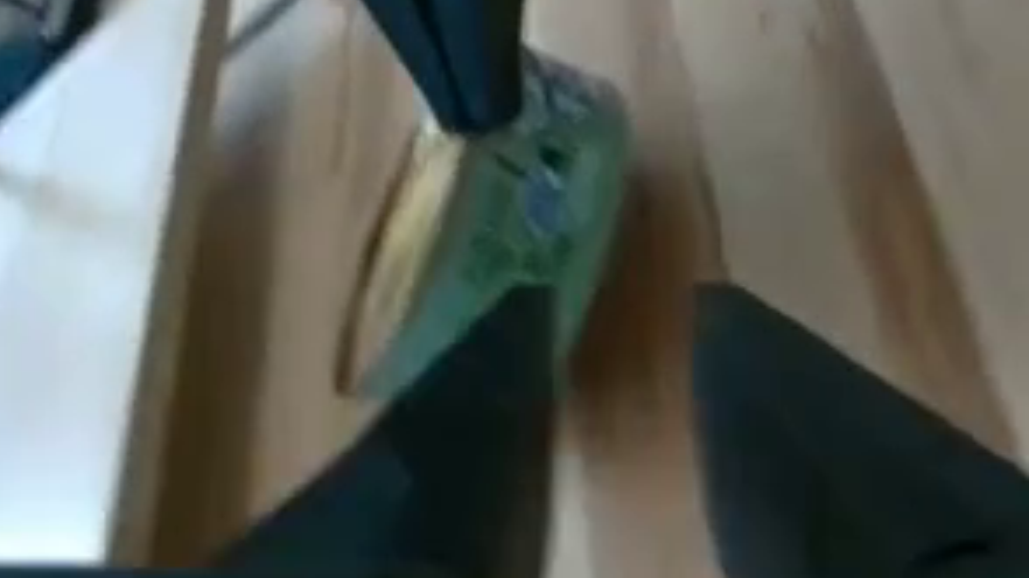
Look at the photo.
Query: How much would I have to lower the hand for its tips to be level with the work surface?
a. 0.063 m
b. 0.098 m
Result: b
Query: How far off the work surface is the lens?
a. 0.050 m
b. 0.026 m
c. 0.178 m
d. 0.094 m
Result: c
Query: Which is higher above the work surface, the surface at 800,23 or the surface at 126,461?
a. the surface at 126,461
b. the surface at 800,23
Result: a
